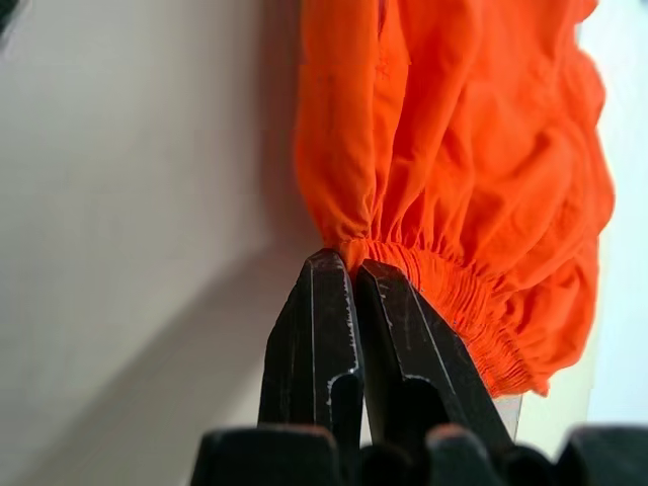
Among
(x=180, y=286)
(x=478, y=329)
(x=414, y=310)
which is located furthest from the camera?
(x=478, y=329)

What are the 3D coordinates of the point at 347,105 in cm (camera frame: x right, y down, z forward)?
(0.6, -3.0, 8.7)

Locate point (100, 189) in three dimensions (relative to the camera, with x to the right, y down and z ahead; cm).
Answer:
(-4.7, -1.1, 8.5)

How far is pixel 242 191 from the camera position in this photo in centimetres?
11.0

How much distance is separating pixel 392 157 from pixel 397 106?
1.4 cm

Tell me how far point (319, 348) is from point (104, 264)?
5.6 cm

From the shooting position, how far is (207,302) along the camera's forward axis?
0.341ft

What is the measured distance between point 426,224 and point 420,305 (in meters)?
0.049

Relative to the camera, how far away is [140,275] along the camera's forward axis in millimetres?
93

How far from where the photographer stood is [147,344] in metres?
0.096

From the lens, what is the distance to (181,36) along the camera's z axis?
0.095 m

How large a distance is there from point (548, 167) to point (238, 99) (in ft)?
0.404

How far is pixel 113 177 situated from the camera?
3.42 inches

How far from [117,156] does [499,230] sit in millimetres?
118

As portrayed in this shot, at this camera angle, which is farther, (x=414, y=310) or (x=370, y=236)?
(x=370, y=236)

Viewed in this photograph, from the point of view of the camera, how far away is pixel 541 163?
15.5 cm

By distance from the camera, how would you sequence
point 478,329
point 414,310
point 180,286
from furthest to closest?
1. point 478,329
2. point 180,286
3. point 414,310

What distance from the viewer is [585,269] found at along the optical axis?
0.183m

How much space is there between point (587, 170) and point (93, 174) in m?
0.204

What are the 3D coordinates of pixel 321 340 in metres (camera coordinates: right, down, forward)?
(0.001, 0.015, 0.062)

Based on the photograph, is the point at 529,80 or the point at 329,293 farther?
the point at 529,80

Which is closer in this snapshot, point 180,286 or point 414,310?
point 414,310

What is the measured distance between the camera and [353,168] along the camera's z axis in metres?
0.089
